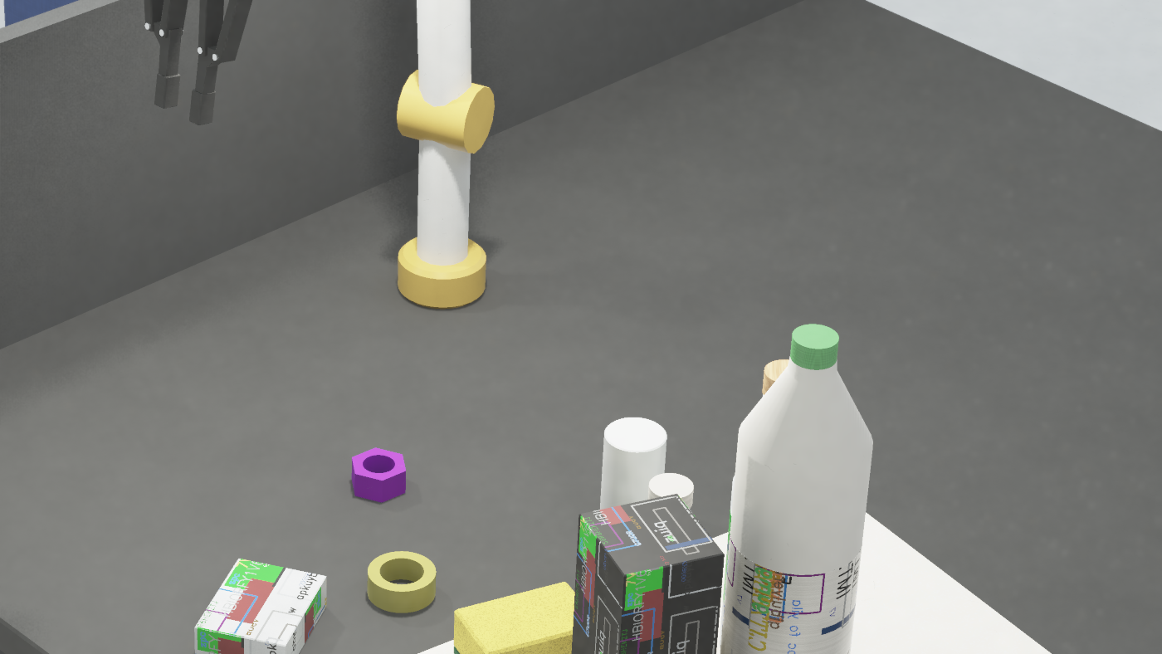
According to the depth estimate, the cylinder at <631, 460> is 7.8 feet from the camera.
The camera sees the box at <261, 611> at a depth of 7.4 feet.
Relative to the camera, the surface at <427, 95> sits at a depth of 8.5 feet.
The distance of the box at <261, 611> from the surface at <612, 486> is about 1.0 feet.
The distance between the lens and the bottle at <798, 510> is 6.8 feet.
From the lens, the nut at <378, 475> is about 7.9 feet away.
